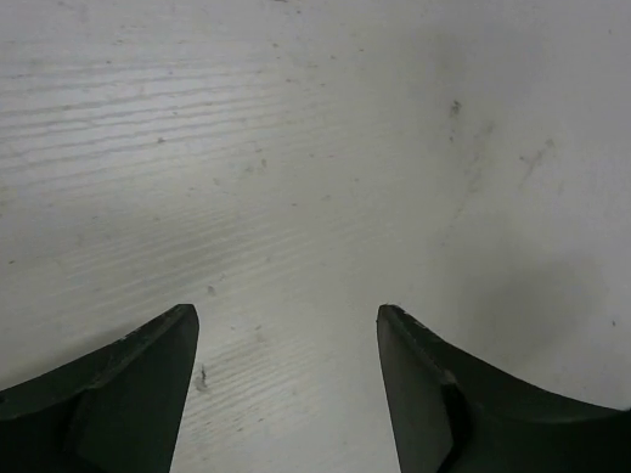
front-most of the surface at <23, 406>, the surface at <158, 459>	surface at <23, 406>
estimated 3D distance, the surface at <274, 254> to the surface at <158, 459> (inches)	4.2
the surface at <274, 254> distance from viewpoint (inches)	8.0
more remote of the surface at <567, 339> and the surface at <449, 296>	surface at <567, 339>
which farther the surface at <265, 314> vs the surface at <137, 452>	surface at <265, 314>
